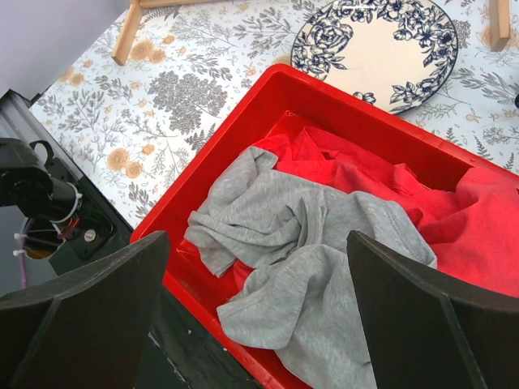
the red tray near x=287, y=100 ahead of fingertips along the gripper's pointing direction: 299 millimetres
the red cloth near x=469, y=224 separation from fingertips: 162 millimetres
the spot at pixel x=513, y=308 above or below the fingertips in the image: Below
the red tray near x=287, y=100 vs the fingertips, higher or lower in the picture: Higher
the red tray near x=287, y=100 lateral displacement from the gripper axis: Right: 38 millimetres
